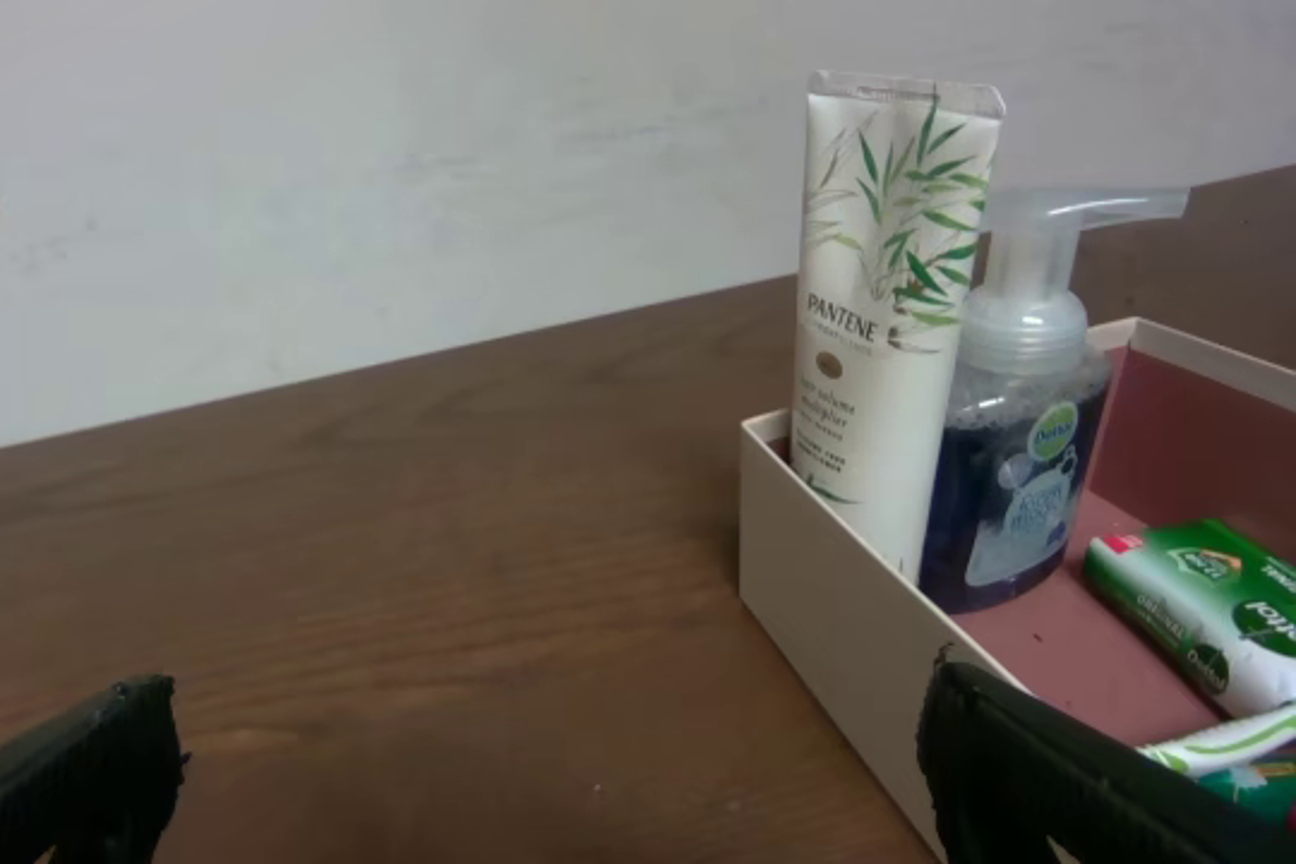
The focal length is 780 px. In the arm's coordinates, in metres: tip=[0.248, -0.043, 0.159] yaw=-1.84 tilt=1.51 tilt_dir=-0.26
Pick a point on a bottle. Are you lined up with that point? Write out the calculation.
Bottle: pixel (1033, 375)
Going straight down, the gripper lands: below the image
Offset right in the image ≈ 0.170 m
Offset up in the image ≈ 0.181 m
Image right, in the arm's axes = (cos(yaw), sin(yaw)) = (cos(-1.84), sin(-1.84)) = (-0.266, -0.964)
Image up, in the arm's axes = (-sin(yaw), cos(yaw)) = (0.964, -0.266)
Move = offset right × image right + offset up × image up = 0.170 × (-0.266, -0.964) + 0.181 × (0.964, -0.266) = (0.129, -0.212) m
New position = tip + move = (0.248, -0.043) + (0.129, -0.212) = (0.377, -0.255) m
Distance to move = √(0.129² + (-0.212)²) = 0.248 m
Lined up (within 0.02 m)? 0.248 ≥ 0.02, so no
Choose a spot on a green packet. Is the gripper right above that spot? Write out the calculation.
Green packet: pixel (1191, 579)
Going straight down, the gripper lands: below the image
Offset right in the image ≈ 0.231 m
Offset up in the image ≈ 0.156 m
Image right, in the arm's axes = (cos(yaw), sin(yaw)) = (cos(-1.84), sin(-1.84)) = (-0.266, -0.964)
Image up, in the arm's axes = (-sin(yaw), cos(yaw)) = (0.964, -0.266)
Move = offset right × image right + offset up × image up = 0.231 × (-0.266, -0.964) + 0.156 × (0.964, -0.266) = (0.089, -0.264) m
New position = tip + move = (0.248, -0.043) + (0.089, -0.264) = (0.337, -0.307) m
Distance to move = √(0.089² + (-0.264)²) = 0.279 m
Lined up (within 0.02 m)? 0.279 ≥ 0.02, so no
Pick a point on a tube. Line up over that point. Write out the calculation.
Tube: pixel (898, 130)
Going straight down, the gripper lands: below the image
Offset right in the image ≈ 0.106 m
Offset up in the image ≈ 0.164 m
Image right, in the arm's axes = (cos(yaw), sin(yaw)) = (cos(-1.84), sin(-1.84)) = (-0.266, -0.964)
Image up, in the arm's axes = (-sin(yaw), cos(yaw)) = (0.964, -0.266)
Move = offset right × image right + offset up × image up = 0.106 × (-0.266, -0.964) + 0.164 × (0.964, -0.266) = (0.130, -0.146) m
New position = tip + move = (0.248, -0.043) + (0.130, -0.146) = (0.378, -0.189) m
Distance to move = √(0.130² + (-0.146)²) = 0.195 m
Lined up already (within 0.02 m)? 0.195 ≥ 0.02, so no
